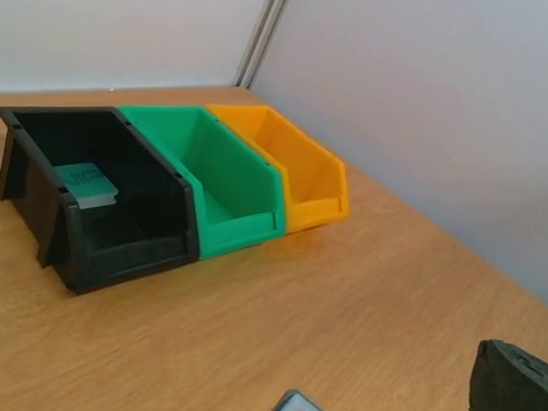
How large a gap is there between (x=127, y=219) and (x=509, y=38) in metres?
0.567

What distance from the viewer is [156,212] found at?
473 millimetres

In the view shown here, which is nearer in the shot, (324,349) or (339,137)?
(324,349)

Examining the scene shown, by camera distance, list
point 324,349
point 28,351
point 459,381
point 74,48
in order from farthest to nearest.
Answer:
point 74,48 → point 459,381 → point 324,349 → point 28,351

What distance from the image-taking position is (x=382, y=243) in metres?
0.680

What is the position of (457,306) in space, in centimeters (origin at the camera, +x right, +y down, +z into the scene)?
(21.3, 11.7, 62.7)

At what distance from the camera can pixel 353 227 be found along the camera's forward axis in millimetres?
681

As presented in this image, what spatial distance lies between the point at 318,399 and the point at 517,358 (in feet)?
1.175

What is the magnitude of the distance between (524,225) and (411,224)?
0.504 ft

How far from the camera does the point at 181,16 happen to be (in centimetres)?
77.9

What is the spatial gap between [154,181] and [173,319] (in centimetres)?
12.8

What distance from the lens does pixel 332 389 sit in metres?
0.437

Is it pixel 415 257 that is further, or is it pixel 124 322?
pixel 415 257

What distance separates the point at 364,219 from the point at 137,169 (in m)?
0.342

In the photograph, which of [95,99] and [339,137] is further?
[339,137]

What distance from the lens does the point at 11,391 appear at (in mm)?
315

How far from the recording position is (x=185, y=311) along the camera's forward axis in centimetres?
43.6

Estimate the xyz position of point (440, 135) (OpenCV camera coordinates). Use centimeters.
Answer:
(24.9, -10.7, 79.6)

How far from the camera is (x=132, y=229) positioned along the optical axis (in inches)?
19.24

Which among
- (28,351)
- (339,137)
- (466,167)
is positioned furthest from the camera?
(339,137)

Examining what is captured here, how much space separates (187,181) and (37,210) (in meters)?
0.128

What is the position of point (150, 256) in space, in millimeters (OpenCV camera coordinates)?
(-101, 41, 416)

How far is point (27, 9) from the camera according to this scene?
1.918 ft
